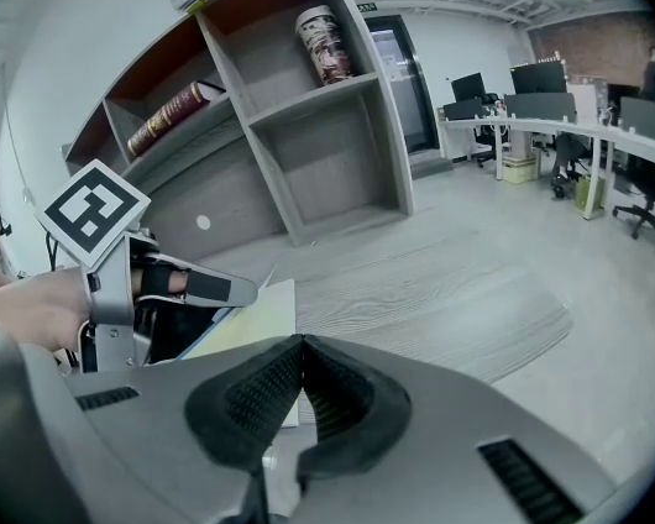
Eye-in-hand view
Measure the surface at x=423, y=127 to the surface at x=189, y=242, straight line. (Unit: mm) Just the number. 3629
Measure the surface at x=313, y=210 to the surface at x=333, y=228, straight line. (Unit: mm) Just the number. 106
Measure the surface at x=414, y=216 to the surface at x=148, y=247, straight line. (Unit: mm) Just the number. 404
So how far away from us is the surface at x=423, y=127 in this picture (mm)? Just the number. 2532
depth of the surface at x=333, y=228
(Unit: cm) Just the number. 42.8
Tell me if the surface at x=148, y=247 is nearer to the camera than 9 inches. yes
